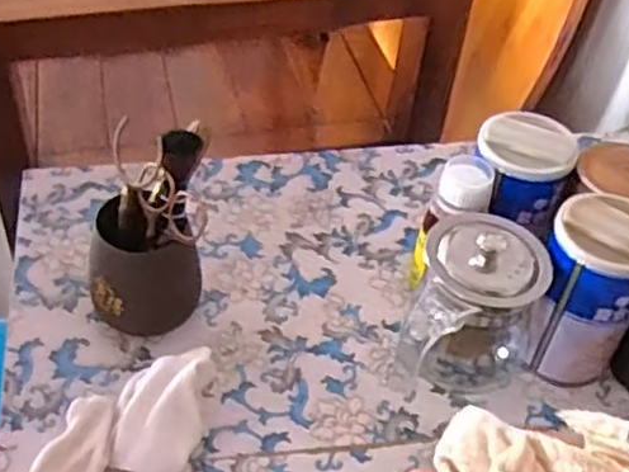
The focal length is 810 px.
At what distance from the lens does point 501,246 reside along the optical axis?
0.51 m

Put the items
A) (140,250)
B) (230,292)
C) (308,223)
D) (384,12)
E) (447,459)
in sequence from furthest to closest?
(384,12) > (308,223) > (230,292) > (140,250) > (447,459)

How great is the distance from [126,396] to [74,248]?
17.9cm

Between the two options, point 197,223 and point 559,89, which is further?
point 559,89

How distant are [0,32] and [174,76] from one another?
1.006 ft

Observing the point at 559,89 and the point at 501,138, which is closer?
the point at 501,138

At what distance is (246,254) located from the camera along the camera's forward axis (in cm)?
64.3

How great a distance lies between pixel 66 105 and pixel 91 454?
604 mm

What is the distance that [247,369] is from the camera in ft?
1.85

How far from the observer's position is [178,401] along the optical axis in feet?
1.61

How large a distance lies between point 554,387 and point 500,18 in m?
0.56

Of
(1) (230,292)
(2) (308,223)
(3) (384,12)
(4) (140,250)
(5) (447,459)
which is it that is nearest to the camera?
(5) (447,459)

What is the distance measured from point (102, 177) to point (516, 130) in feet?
1.14

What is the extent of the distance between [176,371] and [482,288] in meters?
0.20

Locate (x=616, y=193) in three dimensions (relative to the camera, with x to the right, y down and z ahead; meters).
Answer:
(0.194, -0.028, 0.550)

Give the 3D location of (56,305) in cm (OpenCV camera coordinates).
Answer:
(-19.2, 5.2, 58.6)

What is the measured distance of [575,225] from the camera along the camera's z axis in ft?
1.69

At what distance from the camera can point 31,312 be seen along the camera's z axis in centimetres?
57.9

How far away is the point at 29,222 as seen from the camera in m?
0.65

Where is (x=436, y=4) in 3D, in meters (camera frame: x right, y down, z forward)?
(0.119, -0.228, 0.808)

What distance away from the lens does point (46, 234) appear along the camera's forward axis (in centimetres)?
63.9

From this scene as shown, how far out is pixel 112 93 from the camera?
1.00m

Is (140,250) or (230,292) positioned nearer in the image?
(140,250)
